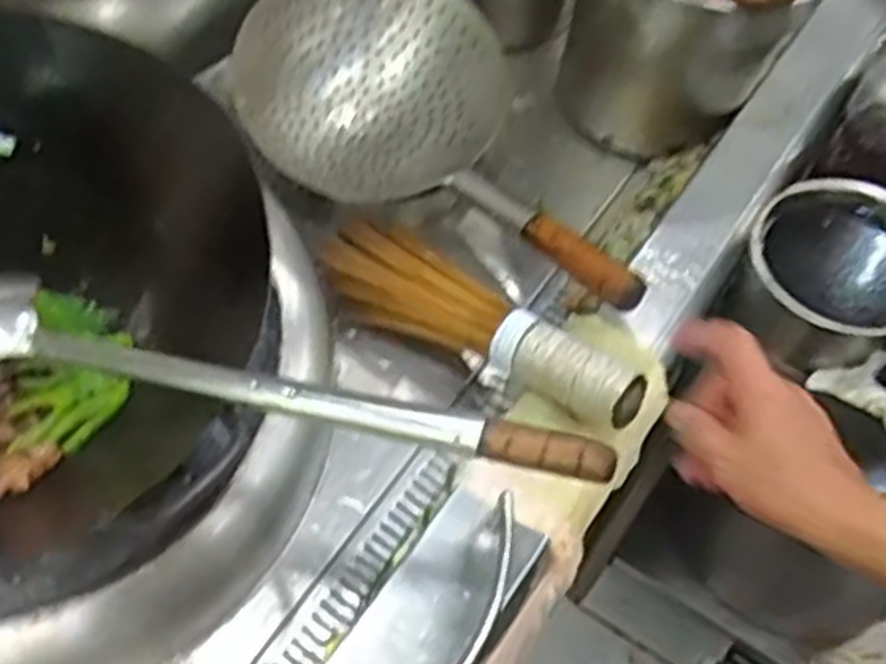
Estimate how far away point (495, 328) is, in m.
0.75
